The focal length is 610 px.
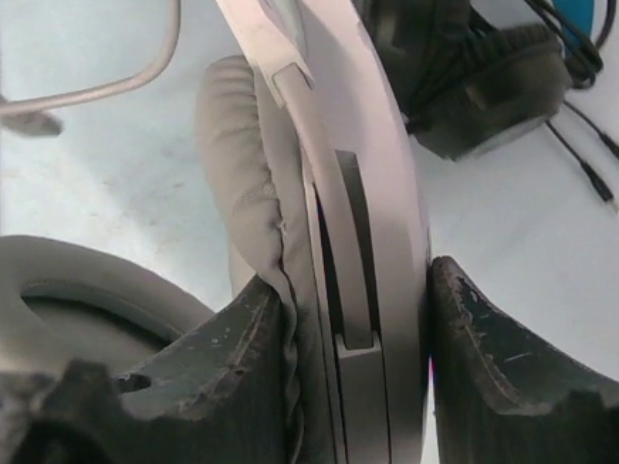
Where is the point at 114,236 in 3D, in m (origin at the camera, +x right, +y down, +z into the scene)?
(-0.113, 0.002, 0.371)

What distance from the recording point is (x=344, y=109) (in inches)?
4.78

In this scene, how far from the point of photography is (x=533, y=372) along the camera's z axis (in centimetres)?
7.5

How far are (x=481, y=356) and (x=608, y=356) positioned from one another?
391mm

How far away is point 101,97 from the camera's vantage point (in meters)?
0.371

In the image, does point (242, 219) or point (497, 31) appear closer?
point (242, 219)

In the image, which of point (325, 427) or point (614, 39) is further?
point (614, 39)

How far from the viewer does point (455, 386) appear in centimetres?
7.2

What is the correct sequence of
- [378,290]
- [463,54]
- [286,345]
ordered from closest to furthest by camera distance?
[286,345] < [378,290] < [463,54]

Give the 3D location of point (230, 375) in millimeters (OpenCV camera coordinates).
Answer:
(-10, 18, 80)

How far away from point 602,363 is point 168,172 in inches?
12.63

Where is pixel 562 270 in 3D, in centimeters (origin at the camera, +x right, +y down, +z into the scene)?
(17.9, 2.7, 41.8)

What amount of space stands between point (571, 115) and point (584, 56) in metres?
0.071

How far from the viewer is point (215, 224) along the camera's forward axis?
1.252 ft

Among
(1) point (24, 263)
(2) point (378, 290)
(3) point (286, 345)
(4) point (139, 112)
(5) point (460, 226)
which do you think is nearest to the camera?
(3) point (286, 345)

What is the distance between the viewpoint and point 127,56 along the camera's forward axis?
0.380 metres

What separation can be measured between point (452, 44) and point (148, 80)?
183mm

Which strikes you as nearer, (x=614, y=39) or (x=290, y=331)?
(x=290, y=331)

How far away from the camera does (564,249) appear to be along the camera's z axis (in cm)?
41.9

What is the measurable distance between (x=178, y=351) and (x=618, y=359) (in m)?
0.412

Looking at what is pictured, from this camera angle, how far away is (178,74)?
38.4cm

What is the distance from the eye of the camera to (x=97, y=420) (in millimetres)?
39

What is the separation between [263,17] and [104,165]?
279 millimetres
